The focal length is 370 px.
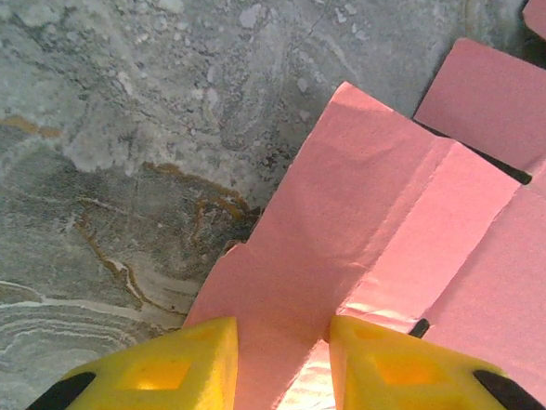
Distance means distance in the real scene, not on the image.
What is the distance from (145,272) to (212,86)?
0.149ft

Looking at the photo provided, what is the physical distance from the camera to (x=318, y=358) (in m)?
0.094

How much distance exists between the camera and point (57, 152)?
0.071 metres

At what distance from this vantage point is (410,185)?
79 mm

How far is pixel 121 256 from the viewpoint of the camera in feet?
0.271

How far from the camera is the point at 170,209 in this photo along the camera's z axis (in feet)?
0.272

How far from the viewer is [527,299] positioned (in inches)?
4.23

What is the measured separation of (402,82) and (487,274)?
58 mm

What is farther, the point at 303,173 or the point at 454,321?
the point at 454,321

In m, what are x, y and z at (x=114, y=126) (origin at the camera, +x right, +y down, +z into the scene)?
(-0.032, -0.016, 0.073)

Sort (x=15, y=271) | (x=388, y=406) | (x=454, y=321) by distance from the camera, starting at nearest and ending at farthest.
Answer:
(x=388, y=406) → (x=15, y=271) → (x=454, y=321)

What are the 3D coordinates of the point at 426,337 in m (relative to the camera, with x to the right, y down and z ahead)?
(0.044, 0.038, 0.105)

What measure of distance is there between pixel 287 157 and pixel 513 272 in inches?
2.85

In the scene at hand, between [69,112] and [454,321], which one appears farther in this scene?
[454,321]

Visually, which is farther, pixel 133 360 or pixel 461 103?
pixel 461 103

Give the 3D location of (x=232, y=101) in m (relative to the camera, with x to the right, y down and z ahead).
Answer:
(-0.009, -0.022, 0.079)

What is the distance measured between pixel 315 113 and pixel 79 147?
0.170 ft

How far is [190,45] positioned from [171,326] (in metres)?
0.067

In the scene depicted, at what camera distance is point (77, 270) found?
0.264 feet

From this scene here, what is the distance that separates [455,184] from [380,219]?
19 mm

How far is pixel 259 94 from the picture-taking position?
0.081 metres

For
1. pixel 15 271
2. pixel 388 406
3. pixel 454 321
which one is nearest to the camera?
pixel 388 406

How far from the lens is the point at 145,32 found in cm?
6.9
